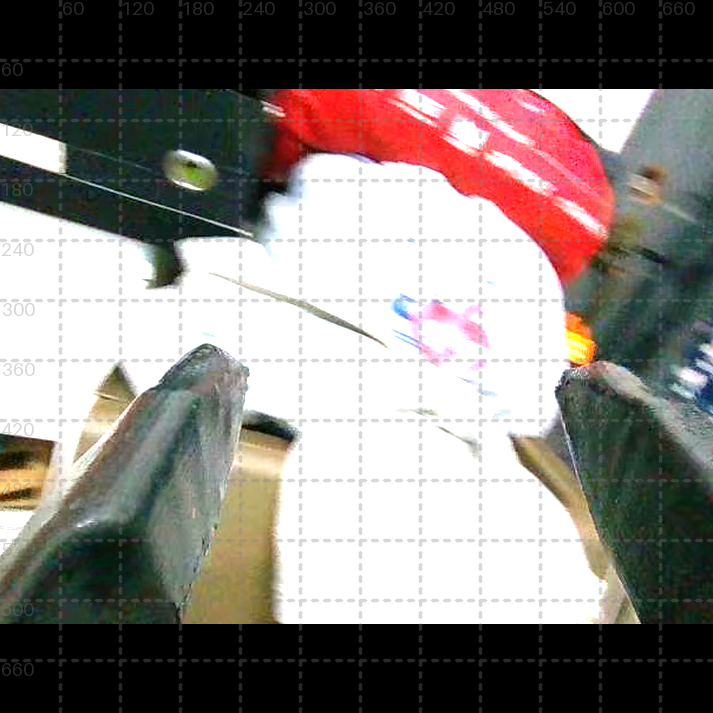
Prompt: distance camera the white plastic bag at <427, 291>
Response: Approx. 16.7 in.

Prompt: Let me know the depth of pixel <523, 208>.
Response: Approx. 20.5 in.

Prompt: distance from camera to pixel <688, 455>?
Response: Approx. 2.5 in.

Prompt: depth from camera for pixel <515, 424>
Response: Approx. 19.7 in.

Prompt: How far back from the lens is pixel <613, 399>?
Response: Approx. 3.2 in.

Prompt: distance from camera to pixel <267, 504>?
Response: Approx. 12.0 in.

